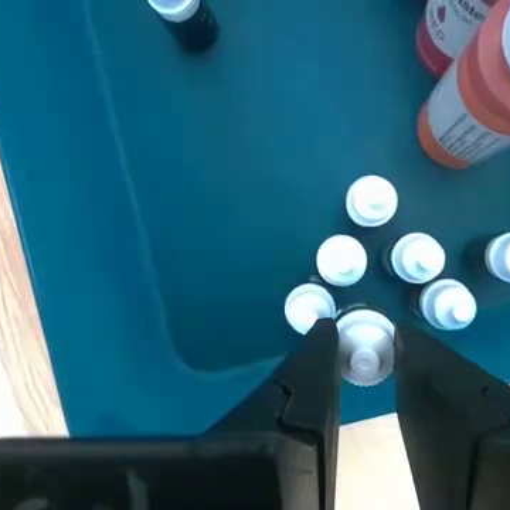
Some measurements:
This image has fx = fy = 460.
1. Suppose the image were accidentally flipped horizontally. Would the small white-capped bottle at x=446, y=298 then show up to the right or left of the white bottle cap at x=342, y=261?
left
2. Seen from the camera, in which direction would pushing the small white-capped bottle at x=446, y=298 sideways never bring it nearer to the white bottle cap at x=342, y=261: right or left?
right
